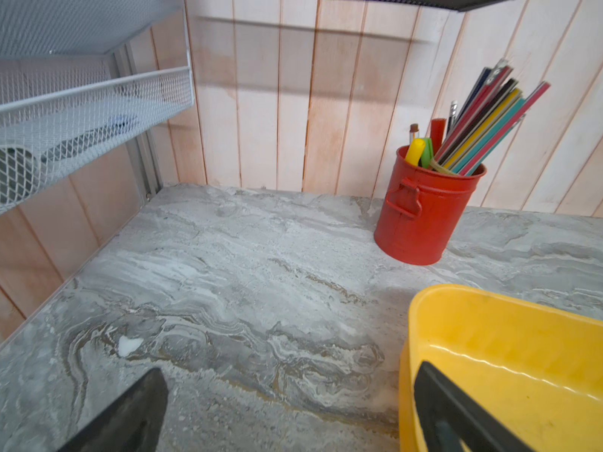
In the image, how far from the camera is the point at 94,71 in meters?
0.293

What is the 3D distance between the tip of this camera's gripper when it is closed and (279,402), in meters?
0.121

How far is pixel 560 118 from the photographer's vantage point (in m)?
0.412

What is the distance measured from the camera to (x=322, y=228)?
0.378 metres

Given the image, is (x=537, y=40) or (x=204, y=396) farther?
(x=537, y=40)

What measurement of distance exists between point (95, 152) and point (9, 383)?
0.179 meters

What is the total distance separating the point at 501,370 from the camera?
22.3 cm

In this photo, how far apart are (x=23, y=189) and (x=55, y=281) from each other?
0.181m

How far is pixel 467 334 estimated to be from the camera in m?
0.227

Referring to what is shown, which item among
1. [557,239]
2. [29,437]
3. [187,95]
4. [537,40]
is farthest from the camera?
[557,239]

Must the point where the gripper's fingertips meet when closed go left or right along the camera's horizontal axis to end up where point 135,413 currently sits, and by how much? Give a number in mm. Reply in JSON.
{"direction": "left", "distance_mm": 45}

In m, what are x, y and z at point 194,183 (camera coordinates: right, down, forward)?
(-0.199, -0.073, 0.463)

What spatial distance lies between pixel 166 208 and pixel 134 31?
0.212 m

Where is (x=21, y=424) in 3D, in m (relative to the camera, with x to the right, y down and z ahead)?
(-0.194, 0.128, 0.162)

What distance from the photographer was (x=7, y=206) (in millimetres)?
133

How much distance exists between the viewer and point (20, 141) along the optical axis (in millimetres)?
140

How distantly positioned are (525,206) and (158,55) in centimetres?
65.5

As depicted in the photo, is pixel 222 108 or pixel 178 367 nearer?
pixel 178 367

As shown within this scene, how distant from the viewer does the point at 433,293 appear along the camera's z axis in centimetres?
20.5

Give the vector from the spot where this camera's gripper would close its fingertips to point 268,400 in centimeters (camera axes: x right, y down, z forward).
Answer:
(-2.1, 7.3, 9.6)

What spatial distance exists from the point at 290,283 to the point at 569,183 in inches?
20.52

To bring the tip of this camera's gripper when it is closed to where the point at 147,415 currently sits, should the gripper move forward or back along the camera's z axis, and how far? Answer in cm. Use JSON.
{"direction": "back", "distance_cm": 1.7}

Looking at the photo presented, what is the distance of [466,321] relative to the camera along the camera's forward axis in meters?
0.223

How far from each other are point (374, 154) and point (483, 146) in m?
0.197

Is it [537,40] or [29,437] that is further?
[537,40]

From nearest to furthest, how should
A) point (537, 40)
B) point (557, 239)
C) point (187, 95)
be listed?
1. point (187, 95)
2. point (537, 40)
3. point (557, 239)

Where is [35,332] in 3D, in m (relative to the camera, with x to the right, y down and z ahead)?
(-0.240, 0.090, 0.215)
